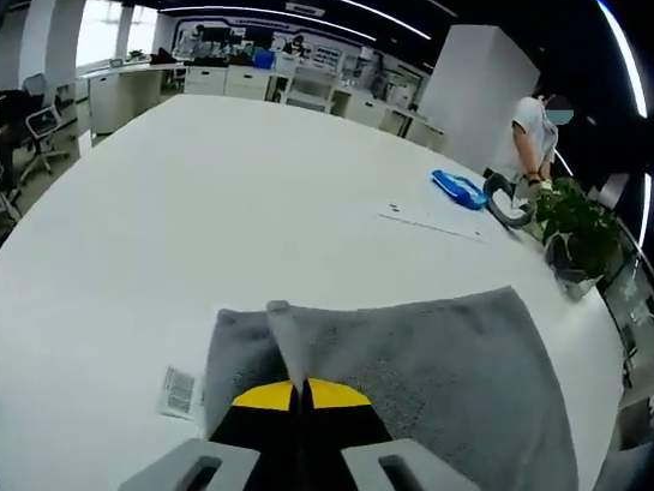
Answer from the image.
Which one is less deep in the scene, point (431, 125) or the grey towel located at (415, 358)?
(A) point (431, 125)
(B) the grey towel located at (415, 358)
(B) the grey towel located at (415, 358)

How far away from the viewer does the tabletop located at (213, 201) sit?
(A) 243 millimeters
(B) 143 millimeters
(A) 243 millimeters

Estimate how far from the lens point (460, 147) is.
(A) 2589 millimeters
(B) 1423 millimeters
(A) 2589 millimeters

